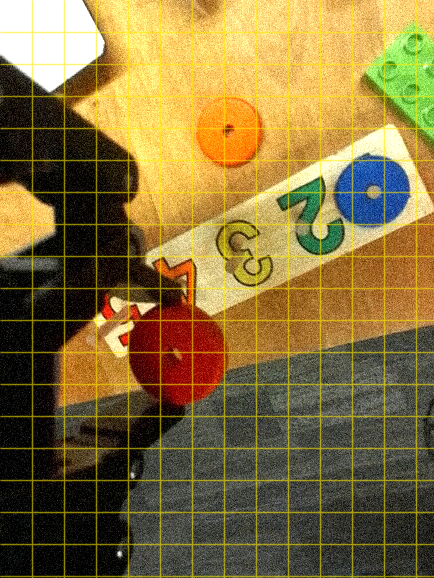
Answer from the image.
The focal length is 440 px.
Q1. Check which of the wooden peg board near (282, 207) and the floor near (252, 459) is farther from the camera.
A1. The floor.

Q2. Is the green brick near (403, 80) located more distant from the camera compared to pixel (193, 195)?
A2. No.

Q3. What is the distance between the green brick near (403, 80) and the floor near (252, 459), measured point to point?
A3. Approx. 125.1 cm.

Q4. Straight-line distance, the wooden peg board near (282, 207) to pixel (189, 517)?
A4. Approx. 139.1 cm.

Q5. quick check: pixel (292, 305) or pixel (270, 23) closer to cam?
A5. Pixel (270, 23).

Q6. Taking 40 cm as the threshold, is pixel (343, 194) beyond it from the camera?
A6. No.

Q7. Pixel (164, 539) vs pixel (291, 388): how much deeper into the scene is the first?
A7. Approx. 21.7 cm.

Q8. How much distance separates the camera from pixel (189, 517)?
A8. Approx. 141.2 cm.

